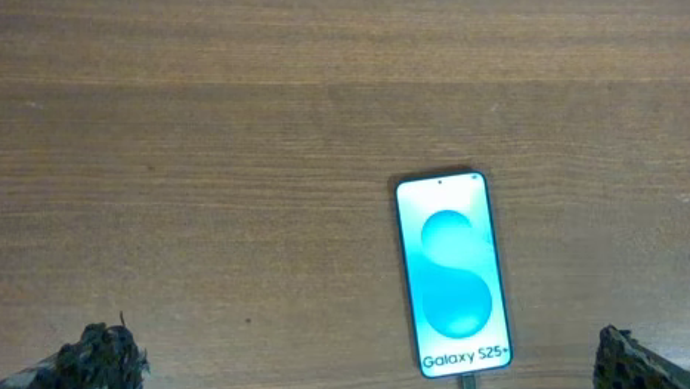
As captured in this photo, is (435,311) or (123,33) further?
(123,33)

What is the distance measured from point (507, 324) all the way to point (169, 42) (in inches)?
14.23

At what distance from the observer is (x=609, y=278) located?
38.9cm

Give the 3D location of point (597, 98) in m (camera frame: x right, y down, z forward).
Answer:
(0.219, -0.083, 0.399)

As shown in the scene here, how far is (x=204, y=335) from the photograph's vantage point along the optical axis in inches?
15.32

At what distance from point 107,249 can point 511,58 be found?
369 mm

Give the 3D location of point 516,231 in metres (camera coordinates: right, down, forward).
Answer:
(0.143, 0.031, 0.392)

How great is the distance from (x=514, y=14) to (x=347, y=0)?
0.145m

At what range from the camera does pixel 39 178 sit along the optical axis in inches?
15.69

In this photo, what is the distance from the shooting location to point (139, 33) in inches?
15.97

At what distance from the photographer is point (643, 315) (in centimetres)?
38.7

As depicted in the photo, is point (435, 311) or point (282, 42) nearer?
point (435, 311)

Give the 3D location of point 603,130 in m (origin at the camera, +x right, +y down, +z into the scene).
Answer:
(0.223, -0.055, 0.397)

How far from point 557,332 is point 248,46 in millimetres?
349

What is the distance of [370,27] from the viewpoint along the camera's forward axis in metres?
0.404

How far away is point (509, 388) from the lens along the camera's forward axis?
384 millimetres

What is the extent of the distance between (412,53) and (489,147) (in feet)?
0.335

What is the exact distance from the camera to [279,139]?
15.70 inches

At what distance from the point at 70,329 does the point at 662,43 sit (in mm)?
551

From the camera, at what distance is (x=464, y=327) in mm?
377
